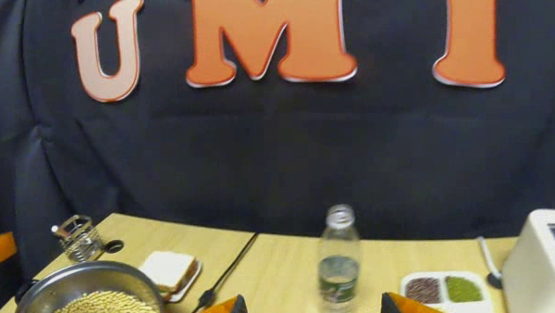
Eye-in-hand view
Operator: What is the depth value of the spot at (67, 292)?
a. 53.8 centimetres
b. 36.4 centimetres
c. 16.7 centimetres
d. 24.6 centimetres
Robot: b
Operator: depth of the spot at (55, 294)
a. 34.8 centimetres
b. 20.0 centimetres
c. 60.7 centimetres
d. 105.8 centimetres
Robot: a
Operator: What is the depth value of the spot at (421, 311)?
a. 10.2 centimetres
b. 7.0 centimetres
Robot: a
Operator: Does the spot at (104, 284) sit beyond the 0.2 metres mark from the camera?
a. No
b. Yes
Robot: b
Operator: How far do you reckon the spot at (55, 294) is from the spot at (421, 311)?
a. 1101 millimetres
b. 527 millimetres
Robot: b
